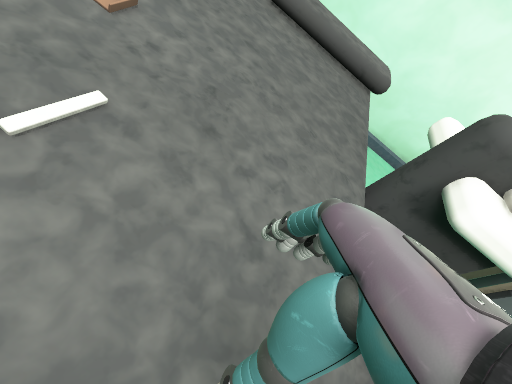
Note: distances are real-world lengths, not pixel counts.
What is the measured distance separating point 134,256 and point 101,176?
121mm

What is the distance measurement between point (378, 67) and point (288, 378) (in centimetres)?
126.0

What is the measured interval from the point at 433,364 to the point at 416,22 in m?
2.885

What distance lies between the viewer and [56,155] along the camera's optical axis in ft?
1.115

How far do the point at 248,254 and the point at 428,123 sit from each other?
299.8cm

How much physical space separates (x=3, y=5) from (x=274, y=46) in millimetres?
671

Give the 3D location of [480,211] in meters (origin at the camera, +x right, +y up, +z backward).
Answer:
(0.523, -0.045, -0.605)

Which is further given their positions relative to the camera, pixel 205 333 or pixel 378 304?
pixel 205 333

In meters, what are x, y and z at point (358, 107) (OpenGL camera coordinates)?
(0.392, 0.323, -0.993)

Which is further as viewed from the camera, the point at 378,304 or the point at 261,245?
the point at 261,245

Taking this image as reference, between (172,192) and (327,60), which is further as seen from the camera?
(327,60)

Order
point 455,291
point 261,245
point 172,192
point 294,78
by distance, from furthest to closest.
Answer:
point 294,78 > point 261,245 > point 172,192 > point 455,291

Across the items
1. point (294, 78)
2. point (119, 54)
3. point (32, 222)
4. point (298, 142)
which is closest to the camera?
point (32, 222)

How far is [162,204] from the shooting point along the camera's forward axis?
384 millimetres

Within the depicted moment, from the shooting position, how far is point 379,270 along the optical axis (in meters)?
0.084

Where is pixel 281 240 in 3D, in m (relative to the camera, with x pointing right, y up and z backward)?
(0.020, -0.038, -0.203)

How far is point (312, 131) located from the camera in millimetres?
721

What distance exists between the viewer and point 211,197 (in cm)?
43.6

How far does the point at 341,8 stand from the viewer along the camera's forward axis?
89.57 inches

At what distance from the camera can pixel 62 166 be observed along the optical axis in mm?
337

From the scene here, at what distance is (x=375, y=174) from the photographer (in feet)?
8.944

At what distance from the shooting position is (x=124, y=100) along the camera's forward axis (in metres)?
0.439

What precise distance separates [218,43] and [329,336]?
0.752 metres
